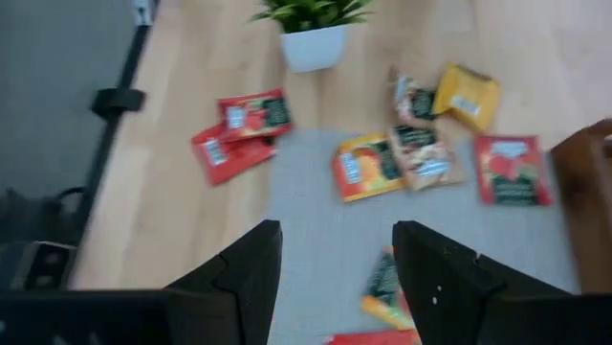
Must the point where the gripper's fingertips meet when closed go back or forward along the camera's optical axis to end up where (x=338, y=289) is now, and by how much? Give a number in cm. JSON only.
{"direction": "forward", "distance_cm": 16.7}

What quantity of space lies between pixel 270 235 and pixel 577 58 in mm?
456

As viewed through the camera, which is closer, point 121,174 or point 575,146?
point 575,146

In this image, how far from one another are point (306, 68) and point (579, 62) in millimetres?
320

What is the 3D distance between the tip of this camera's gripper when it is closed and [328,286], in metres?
0.187

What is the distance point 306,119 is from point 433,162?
0.460ft

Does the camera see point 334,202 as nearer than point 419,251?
No

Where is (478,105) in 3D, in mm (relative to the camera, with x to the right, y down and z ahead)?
(184, -74, 333)

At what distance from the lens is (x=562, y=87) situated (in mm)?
350

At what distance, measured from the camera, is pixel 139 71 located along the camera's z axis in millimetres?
379

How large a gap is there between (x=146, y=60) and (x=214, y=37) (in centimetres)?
8.9

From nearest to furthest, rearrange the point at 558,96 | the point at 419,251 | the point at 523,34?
the point at 419,251 < the point at 558,96 < the point at 523,34

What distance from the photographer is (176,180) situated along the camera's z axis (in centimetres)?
32.2

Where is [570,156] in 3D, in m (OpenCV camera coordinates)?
(0.247, -0.017, 0.290)

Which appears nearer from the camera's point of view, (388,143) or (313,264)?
(313,264)

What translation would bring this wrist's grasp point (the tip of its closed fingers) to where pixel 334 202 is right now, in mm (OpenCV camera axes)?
(16, 9, 198)

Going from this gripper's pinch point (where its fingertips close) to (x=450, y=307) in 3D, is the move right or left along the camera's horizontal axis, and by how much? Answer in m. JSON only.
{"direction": "right", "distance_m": 0.022}

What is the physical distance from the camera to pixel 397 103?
34.0cm

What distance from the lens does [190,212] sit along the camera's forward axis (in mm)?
309

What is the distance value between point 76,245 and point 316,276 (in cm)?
22.9

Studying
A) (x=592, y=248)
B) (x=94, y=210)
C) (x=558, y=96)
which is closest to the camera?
(x=592, y=248)

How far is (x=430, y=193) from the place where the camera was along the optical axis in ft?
1.009

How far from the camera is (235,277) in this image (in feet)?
0.209

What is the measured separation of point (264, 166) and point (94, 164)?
7.26 inches

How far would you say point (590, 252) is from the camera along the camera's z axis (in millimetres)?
262

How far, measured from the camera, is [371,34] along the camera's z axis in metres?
0.389

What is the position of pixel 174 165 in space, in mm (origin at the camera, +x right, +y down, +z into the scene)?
(-140, -10, 329)
